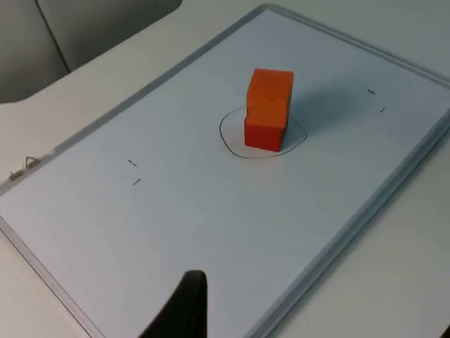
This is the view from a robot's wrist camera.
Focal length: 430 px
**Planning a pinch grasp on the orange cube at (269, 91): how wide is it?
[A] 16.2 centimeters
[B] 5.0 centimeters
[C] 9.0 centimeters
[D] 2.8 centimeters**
[B] 5.0 centimeters

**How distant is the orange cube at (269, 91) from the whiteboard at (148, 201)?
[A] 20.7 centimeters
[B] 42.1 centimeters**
[A] 20.7 centimeters

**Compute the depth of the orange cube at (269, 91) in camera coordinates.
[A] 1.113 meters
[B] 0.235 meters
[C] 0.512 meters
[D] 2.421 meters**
[C] 0.512 meters

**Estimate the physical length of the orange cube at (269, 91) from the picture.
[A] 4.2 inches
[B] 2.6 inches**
[A] 4.2 inches

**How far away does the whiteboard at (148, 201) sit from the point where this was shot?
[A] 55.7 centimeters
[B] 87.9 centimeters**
[A] 55.7 centimeters

